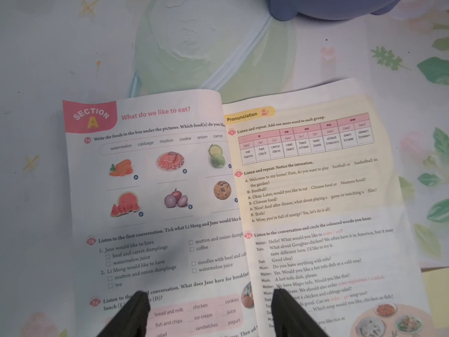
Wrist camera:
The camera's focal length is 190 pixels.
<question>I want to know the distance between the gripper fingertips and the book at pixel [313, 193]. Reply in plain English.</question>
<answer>14.8 centimeters from the fingertips.</answer>
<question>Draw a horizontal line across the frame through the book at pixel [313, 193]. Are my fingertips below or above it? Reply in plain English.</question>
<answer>In the frame, the fingertips are below the book at pixel [313, 193].</answer>
